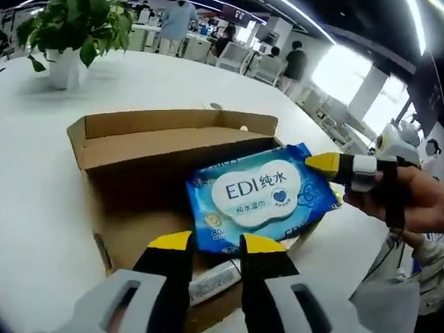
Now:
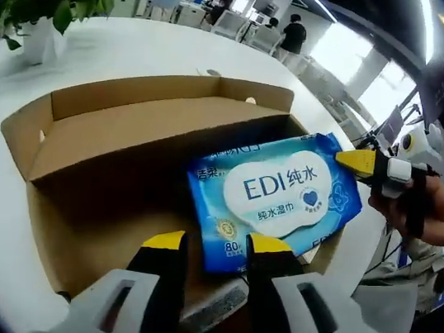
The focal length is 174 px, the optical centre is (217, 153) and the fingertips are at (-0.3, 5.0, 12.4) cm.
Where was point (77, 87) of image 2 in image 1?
[106, 113]
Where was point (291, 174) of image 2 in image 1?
[263, 179]
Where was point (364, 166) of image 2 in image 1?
[330, 166]
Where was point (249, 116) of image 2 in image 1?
[237, 138]
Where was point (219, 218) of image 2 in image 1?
[207, 212]
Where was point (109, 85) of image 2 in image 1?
[132, 115]
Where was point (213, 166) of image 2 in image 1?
[204, 177]
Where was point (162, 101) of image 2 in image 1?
[173, 129]
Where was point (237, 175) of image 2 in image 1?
[221, 182]
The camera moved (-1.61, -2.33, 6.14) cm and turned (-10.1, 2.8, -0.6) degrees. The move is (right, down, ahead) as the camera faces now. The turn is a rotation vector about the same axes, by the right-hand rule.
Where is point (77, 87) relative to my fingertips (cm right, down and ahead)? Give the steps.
Match in image 1: (106, 113)
Lens distortion: too large to triangulate
Estimated depth ≈ 15.5 cm
Right of the camera ≈ -17.8 cm
Down from the camera ≈ -8.4 cm
From the fingertips = (right, down, depth) - fingertips = (-17.8, -8.4, 15.5) - (-0.3, 5.0, 12.4) = (-17.5, -13.4, 3.1) cm
Between the fingers? no
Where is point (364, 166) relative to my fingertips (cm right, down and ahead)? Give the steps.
Match in image 1: (330, 166)
Lens distortion: too large to triangulate
Estimated depth ≈ 13.0 cm
Right of the camera ≈ 15.0 cm
Down from the camera ≈ 1.3 cm
From the fingertips = (right, down, depth) - fingertips = (15.0, 1.3, 13.0) - (-0.3, 5.0, 12.4) = (15.3, -3.7, 0.6) cm
Between the fingers? no
